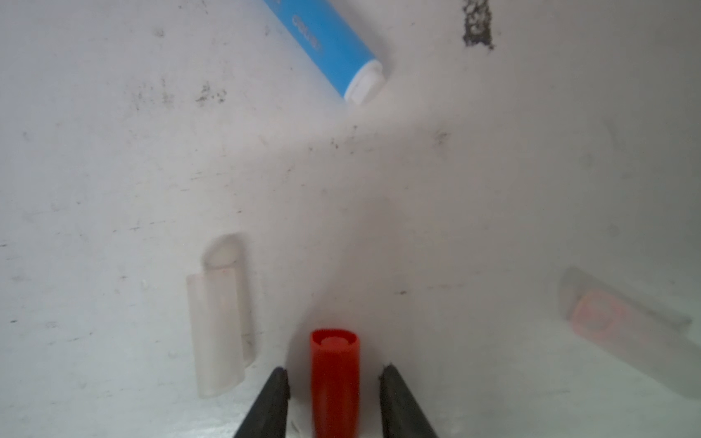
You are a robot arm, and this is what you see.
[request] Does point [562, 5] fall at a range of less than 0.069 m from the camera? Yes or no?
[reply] no
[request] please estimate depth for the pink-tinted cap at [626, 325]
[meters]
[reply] Around 0.097 m.
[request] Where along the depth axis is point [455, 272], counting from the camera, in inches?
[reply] 3.9 in.
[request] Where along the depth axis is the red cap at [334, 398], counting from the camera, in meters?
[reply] Roughly 0.086 m.
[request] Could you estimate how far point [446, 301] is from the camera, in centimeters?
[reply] That's 9.8 cm.
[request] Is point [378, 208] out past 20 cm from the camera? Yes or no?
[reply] no
